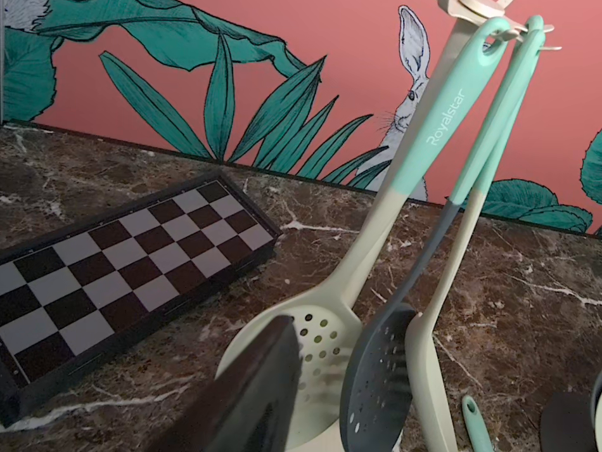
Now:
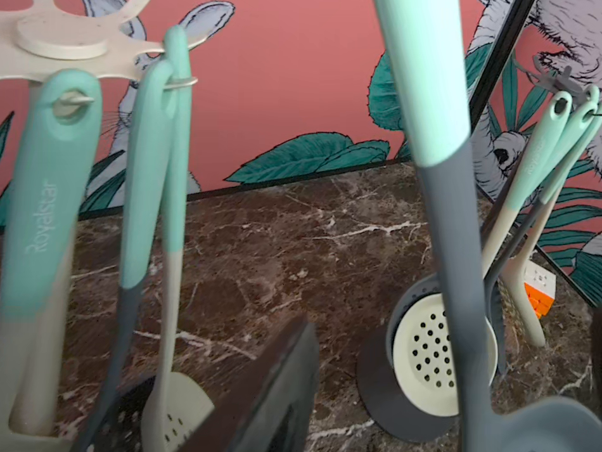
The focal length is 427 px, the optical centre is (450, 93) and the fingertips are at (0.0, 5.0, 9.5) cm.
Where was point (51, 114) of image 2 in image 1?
[482, 44]
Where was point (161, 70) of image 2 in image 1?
[538, 36]
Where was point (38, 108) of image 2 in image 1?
[477, 38]
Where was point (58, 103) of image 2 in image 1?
[489, 36]
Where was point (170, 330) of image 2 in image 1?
[446, 280]
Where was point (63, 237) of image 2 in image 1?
[446, 141]
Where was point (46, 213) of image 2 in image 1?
[449, 116]
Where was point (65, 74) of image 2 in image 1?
[496, 19]
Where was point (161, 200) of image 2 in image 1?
[497, 140]
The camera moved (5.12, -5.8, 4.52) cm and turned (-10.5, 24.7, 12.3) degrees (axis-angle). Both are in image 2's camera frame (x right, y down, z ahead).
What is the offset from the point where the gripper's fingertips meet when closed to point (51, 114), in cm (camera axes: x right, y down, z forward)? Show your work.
Match in image 1: (482, 44)
Lens distortion: small
Corrected for the turn = (482, 44) rotated by (10.5, -24.7, -12.3) degrees = (267, -30)
Shift in x = 267 - 51 = 216 px
Pixels from centre = 267 - 450 = -183 px
Depth = (focal length * move right - pixels from centre * move ahead) / shift = (427 * 5.12 - (-183) * 4.52) / 216 = (2186.24 - (-827.16)) / 216 = 3013.4 / 216 = 14.0 cm
Right of the camera = (x - centre x) * depth / focal length = (51 - 450) * 14.0 / 427 = -13.1 cm
Down from the camera = (y - centre y) * depth / focal length = (114 - 93) * 14.0 / 427 = 0.7 cm
Offset = (right, down, depth) - fingertips = (-13.1, 0.7, 14.0) - (0.0, 5.0, 9.5) = (-13.1, -4.3, 4.5) cm
Would closing now pinch that exact spot? no
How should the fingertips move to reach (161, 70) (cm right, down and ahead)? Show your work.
Match in image 1: (538, 36)
Lens distortion: small
Corrected for the turn = (538, 36) rotated by (10.5, -24.7, -12.3) degrees = (327, -47)
Shift in x = 327 - 161 = 166 px
Pixels from centre = 327 - 450 = -123 px
Depth = (focal length * move right - pixels from centre * move ahead) / shift = (427 * 5.12 - (-123) * 4.52) / 166 = (2186.24 - (-555.96)) / 166 = 2742.2 / 166 = 16.5 cm
Right of the camera = (x - centre x) * depth / focal length = (161 - 450) * 16.5 / 427 = -11.2 cm
Down from the camera = (y - centre y) * depth / focal length = (70 - 93) * 16.5 / 427 = -0.9 cm
Offset = (right, down, depth) - fingertips = (-11.2, -0.9, 16.5) - (0.0, 5.0, 9.5) = (-11.2, -5.9, 7.0) cm
Would closing now pinch that exact spot? no
